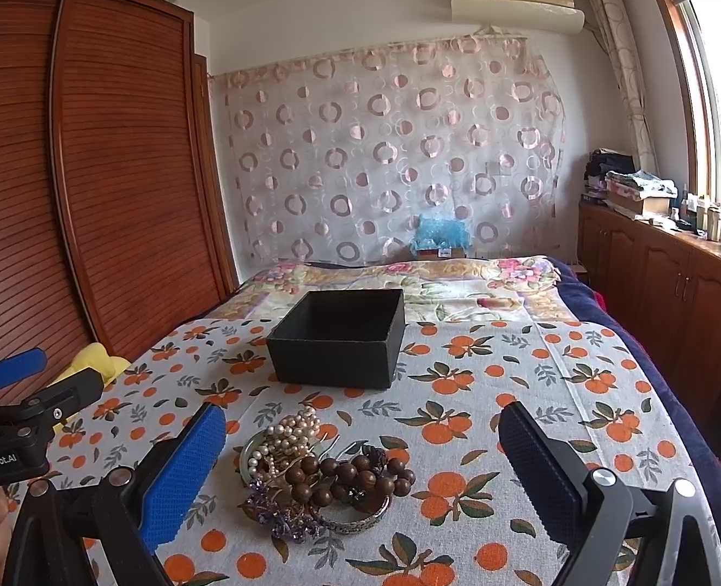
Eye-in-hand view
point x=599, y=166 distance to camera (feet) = 5.2
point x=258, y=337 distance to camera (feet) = 1.5
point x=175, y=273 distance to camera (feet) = 3.8
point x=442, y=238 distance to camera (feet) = 6.8
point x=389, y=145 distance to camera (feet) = 6.6
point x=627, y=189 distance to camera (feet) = 4.1
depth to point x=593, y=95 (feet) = 5.1
